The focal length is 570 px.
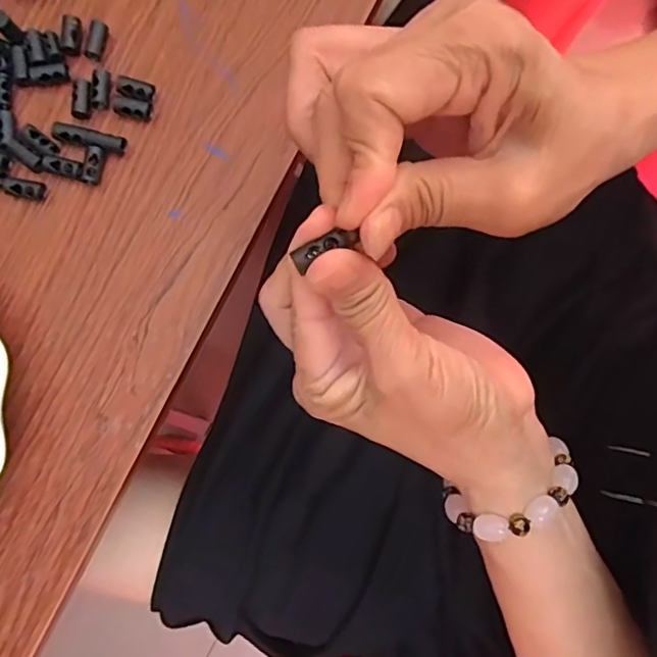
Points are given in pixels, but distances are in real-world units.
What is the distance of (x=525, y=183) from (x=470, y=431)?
8.8 centimetres

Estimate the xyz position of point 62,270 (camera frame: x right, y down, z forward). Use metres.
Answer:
(-0.135, -0.029, 0.291)

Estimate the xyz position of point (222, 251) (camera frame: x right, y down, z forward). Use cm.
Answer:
(-5.4, -3.9, 29.0)

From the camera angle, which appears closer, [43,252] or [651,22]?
[43,252]

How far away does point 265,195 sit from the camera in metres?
0.29

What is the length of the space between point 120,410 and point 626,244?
13.81 inches

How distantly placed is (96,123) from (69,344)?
0.380ft

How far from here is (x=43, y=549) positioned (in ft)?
0.89

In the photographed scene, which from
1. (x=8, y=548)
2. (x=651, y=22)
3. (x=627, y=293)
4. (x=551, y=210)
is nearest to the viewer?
(x=551, y=210)

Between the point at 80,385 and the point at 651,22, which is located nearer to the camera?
the point at 80,385

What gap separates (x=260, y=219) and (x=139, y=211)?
6.3 cm

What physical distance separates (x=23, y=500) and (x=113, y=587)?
10.5 cm

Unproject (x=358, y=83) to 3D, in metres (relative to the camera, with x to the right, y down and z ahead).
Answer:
(0.009, -0.071, 0.166)

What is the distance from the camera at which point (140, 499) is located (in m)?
0.35

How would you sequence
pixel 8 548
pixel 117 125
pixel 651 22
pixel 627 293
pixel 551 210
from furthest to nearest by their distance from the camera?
1. pixel 651 22
2. pixel 627 293
3. pixel 117 125
4. pixel 8 548
5. pixel 551 210

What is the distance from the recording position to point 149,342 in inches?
11.23

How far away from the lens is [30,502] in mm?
275

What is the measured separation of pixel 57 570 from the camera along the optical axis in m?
0.27

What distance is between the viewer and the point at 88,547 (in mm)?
273

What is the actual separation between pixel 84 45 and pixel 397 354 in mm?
242

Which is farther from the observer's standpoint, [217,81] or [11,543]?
[217,81]

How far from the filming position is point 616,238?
40.7 centimetres

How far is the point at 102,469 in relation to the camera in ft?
0.91
